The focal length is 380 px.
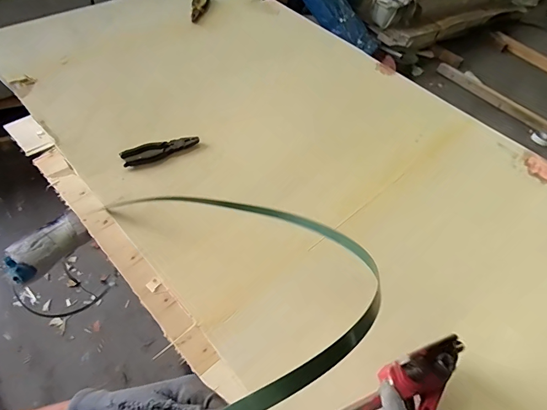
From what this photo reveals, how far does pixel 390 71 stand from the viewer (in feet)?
4.166

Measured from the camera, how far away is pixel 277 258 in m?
0.748

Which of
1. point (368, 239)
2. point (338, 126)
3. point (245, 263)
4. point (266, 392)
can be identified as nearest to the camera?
point (266, 392)

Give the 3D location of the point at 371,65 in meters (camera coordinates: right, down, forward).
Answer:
(0.316, -0.456, 1.267)

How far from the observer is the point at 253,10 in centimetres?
133.0

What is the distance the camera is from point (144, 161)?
84.5 cm

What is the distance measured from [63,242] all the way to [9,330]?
2.771 ft

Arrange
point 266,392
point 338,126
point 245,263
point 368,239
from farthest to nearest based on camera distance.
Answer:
point 338,126
point 368,239
point 245,263
point 266,392

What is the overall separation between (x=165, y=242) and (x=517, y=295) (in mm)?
714

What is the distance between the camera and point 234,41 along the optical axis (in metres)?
1.362

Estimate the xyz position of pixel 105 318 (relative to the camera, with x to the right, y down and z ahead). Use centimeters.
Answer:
(-69.2, 46.7, 148.5)

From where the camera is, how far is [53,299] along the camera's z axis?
4.940 feet

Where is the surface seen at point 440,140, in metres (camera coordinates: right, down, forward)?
(0.450, -0.176, 1.073)

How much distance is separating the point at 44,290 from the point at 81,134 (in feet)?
3.289

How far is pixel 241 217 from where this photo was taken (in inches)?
29.72

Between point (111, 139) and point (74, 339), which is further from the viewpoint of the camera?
point (74, 339)

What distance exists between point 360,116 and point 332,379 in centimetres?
68.6

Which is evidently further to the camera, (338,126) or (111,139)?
(338,126)

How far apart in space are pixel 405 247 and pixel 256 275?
334 mm

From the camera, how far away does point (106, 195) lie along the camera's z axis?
0.792 metres

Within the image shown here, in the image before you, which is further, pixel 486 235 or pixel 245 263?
pixel 486 235

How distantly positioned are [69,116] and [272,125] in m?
0.604

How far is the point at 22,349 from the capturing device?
137.5 centimetres
